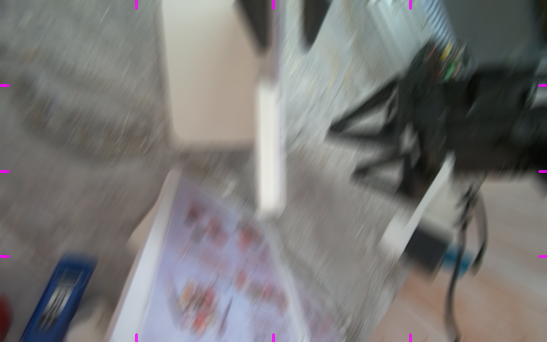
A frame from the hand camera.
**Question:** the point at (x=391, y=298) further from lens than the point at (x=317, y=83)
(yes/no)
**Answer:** yes

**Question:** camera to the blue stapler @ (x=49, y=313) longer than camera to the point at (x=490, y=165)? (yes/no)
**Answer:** yes

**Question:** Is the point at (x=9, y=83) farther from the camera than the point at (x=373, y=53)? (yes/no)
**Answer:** no

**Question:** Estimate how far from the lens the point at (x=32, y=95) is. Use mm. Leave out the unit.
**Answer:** 230

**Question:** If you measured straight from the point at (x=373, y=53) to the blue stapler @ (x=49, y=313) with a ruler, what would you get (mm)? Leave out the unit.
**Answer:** 510

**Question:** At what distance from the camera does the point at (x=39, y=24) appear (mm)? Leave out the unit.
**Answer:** 222

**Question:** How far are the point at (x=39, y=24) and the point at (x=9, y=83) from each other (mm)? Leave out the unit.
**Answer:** 56

